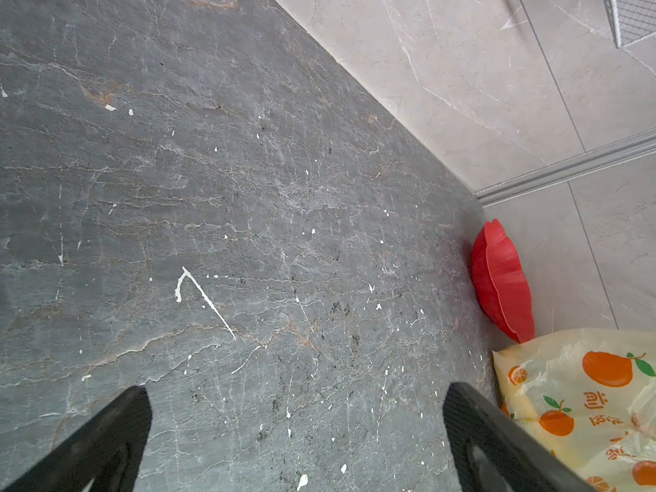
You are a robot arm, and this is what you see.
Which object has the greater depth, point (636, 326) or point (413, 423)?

point (636, 326)

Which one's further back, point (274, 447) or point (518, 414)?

point (518, 414)

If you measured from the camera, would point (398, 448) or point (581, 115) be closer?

point (398, 448)

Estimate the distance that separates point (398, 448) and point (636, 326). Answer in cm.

60.8

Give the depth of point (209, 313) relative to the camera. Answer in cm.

23.7

